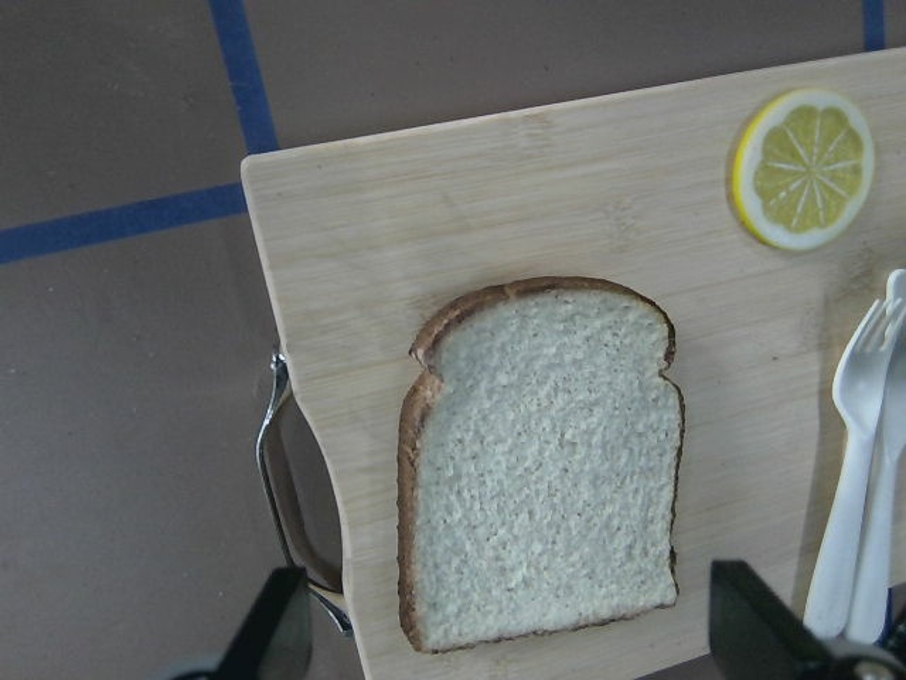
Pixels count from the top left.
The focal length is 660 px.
Prompt: Looking through the wrist camera, do I go up or down to face the lemon slice at (803, 169) head-on?
A) up B) down
Response: A

Prompt: L/R offset to the lemon slice at (803, 169) from the tips?
A) left: 11.6 cm B) right: 11.6 cm
Response: B

